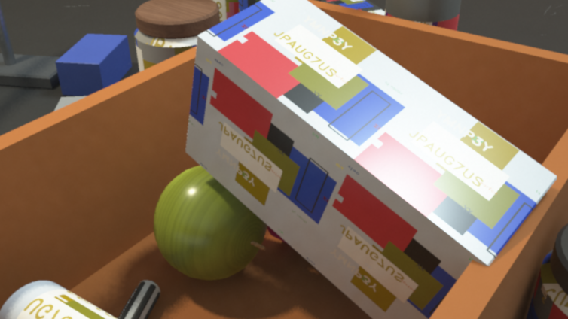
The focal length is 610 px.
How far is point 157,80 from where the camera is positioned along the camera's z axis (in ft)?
1.309

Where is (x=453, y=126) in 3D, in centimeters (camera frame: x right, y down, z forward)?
(7.9, -1.5, 28.8)

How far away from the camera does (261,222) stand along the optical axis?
1.259 ft

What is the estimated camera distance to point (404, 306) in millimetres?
297

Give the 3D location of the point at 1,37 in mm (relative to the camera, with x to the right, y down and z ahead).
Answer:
(-307, -132, 653)

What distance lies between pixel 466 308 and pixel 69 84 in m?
0.517

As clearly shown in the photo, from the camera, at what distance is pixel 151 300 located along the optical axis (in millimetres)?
374

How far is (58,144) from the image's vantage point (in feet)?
1.152

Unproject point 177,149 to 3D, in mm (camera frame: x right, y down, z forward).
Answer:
(-77, -7, 438)

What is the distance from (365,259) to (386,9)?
0.903ft

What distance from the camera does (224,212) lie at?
1.191ft

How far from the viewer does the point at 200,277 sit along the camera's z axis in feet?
1.248

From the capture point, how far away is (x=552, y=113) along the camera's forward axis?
0.427m

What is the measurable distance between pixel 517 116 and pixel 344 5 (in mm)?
230

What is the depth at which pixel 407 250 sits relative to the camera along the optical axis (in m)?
0.273
